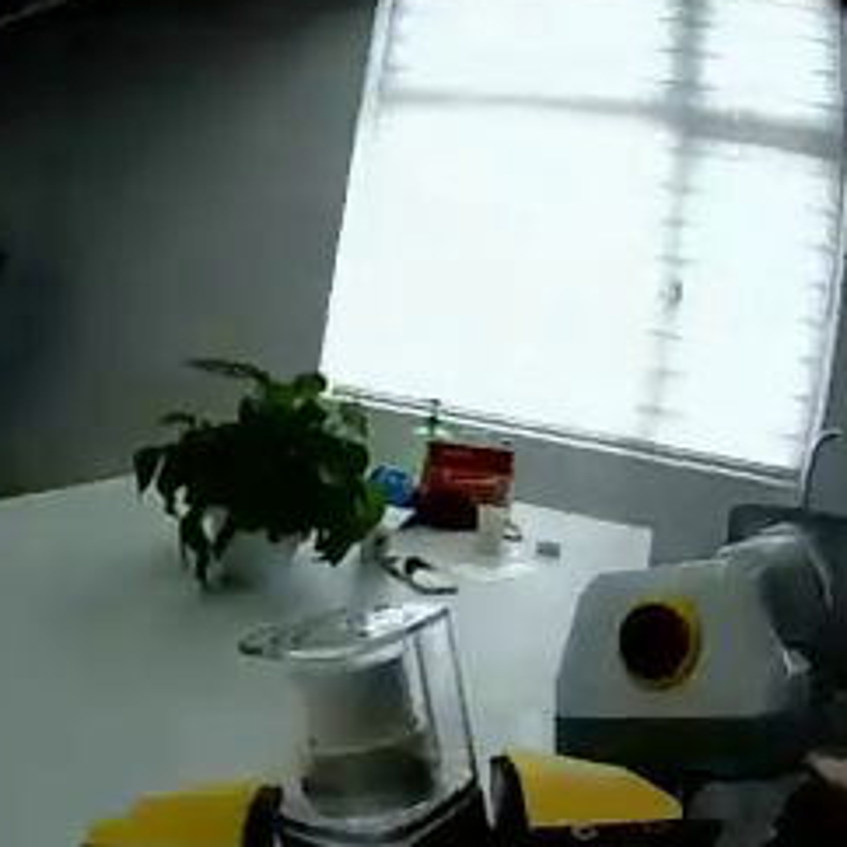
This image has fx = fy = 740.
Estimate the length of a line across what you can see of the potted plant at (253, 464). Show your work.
True size ≈ 37.7 cm
Edge pixels: (142, 489), (360, 441)
Apparent size = √((360 − 142)² + (489 − 441)²) = 223 px
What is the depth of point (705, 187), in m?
2.272
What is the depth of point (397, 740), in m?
0.101
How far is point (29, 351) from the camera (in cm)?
325.2
